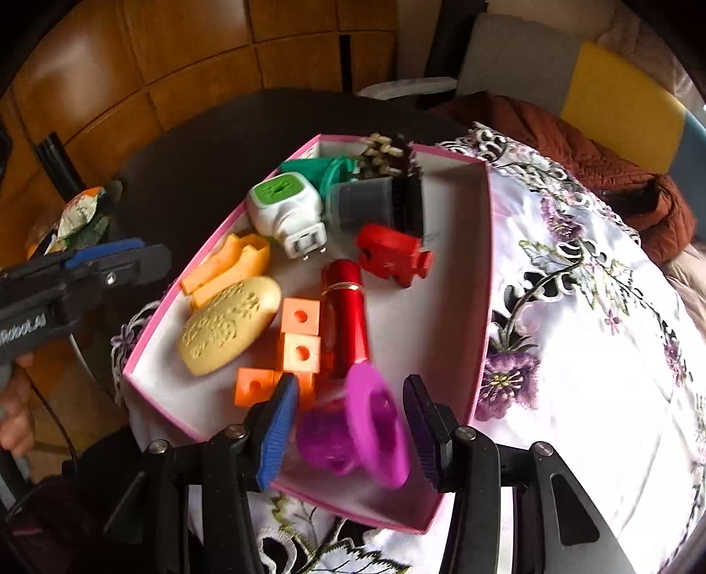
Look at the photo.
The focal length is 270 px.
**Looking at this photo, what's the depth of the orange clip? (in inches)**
It's about 6.4 inches away.

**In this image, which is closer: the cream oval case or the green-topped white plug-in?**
Should be the cream oval case.

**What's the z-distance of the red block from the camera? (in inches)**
The red block sits about 6.2 inches away.

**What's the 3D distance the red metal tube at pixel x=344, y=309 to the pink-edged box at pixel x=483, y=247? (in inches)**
Roughly 4.3 inches.

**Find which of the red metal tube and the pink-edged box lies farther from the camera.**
The pink-edged box is farther.

